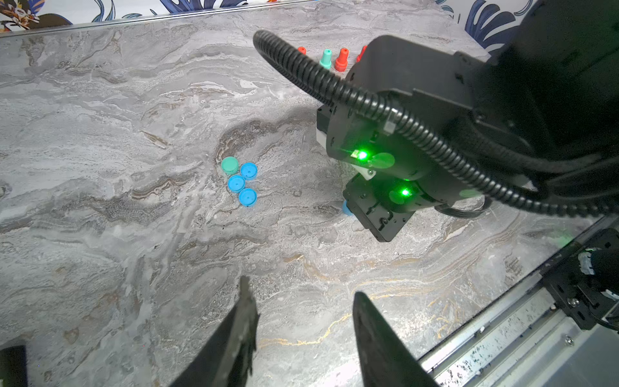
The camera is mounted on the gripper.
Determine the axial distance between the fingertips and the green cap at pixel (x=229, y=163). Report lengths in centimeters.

25.5 centimeters.

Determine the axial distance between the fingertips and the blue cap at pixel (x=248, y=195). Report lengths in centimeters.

21.9 centimeters.

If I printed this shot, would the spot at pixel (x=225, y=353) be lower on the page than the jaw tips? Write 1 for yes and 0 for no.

1.

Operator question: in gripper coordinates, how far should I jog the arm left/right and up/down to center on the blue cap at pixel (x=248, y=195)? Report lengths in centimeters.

Left 8.4 centimeters, then down 7.5 centimeters.

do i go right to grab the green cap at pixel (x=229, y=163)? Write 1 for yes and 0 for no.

0

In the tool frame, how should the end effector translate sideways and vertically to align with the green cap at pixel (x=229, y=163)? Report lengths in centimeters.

Left 11.9 centimeters, then down 4.1 centimeters.

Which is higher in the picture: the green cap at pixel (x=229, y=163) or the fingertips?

The green cap at pixel (x=229, y=163).

